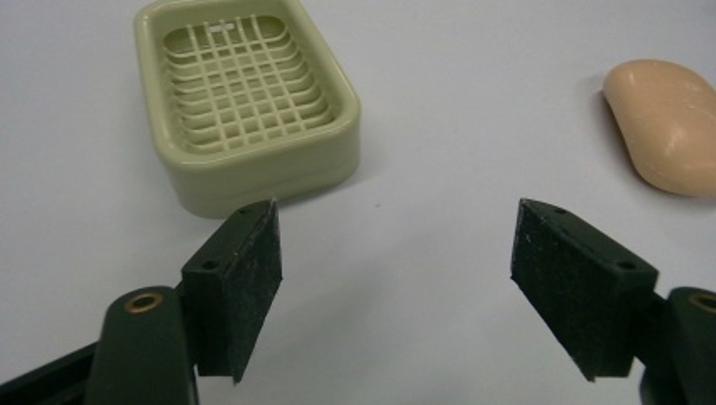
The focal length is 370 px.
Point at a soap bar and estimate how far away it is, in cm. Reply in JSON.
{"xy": [659, 97], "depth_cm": 18.7}
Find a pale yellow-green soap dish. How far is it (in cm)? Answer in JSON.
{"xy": [254, 105], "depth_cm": 17.1}
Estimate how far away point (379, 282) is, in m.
0.144
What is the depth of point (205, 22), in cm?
19.7
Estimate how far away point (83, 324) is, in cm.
12.9
